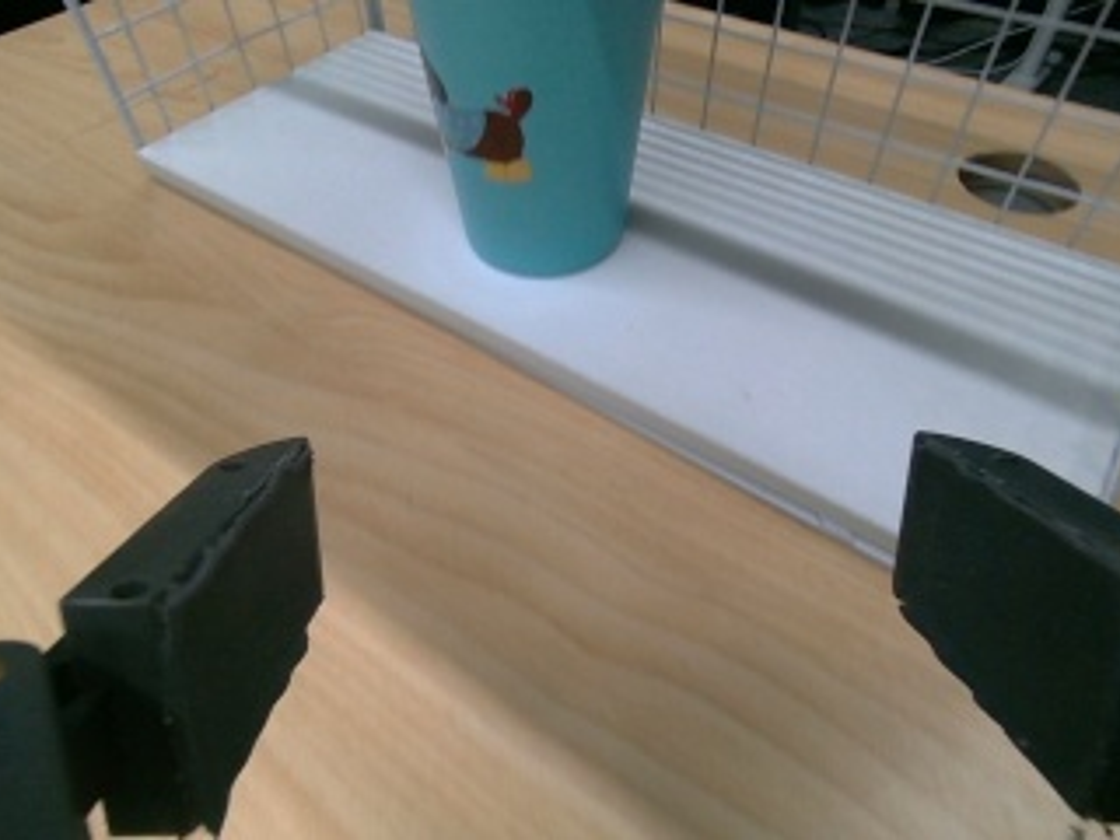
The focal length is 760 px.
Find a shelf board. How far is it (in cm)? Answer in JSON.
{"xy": [785, 372], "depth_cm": 24.5}
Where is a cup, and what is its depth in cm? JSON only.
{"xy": [551, 131], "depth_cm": 22.8}
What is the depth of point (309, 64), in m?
0.398
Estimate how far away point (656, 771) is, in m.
0.182
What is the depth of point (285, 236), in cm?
31.1
